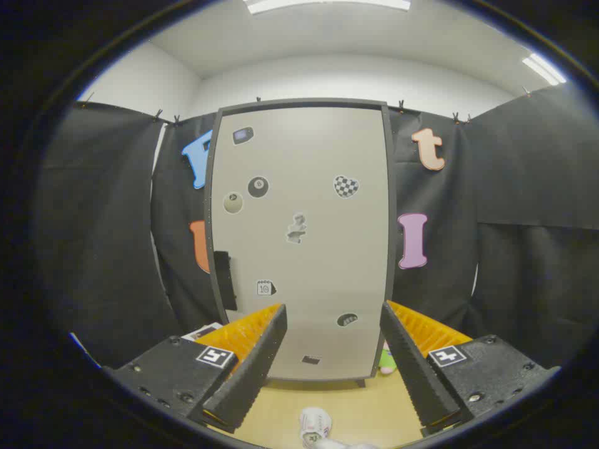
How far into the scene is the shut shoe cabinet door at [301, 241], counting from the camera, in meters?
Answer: 0.361 m
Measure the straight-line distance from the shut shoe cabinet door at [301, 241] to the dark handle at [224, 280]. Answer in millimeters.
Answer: 188 mm
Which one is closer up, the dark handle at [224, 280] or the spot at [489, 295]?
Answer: the dark handle at [224, 280]
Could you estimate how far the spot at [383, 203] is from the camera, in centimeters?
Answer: 33.8 cm
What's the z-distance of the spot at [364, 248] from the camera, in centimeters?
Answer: 34.9 cm
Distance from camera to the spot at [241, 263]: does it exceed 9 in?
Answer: yes
